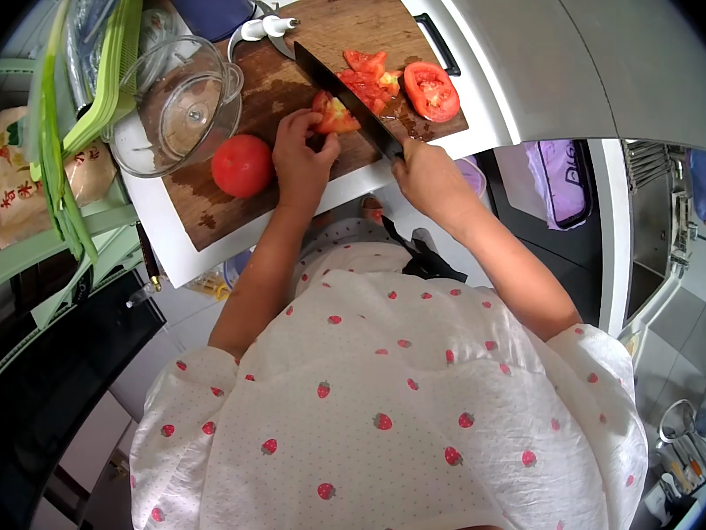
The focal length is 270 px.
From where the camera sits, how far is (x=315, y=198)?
0.296m

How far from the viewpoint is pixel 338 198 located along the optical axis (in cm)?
38.5

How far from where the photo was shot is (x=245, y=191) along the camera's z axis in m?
0.318

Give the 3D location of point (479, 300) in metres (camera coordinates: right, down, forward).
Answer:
(0.112, 0.031, 0.222)

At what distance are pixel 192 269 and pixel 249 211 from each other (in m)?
0.146

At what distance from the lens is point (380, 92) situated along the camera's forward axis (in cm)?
30.9

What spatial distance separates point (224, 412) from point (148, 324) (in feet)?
4.841

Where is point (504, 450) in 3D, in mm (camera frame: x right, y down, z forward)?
(84, 101, 108)

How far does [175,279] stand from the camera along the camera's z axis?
0.407 m

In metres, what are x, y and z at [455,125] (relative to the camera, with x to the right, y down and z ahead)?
(0.147, -0.202, 0.337)

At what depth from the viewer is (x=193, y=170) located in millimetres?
328

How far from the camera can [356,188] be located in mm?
383

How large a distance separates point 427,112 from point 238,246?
32.3cm

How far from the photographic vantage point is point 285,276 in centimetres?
29.8

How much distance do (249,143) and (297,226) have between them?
121 millimetres

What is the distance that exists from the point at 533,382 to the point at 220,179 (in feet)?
1.234

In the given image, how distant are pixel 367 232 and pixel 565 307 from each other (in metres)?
0.518

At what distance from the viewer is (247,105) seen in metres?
0.312
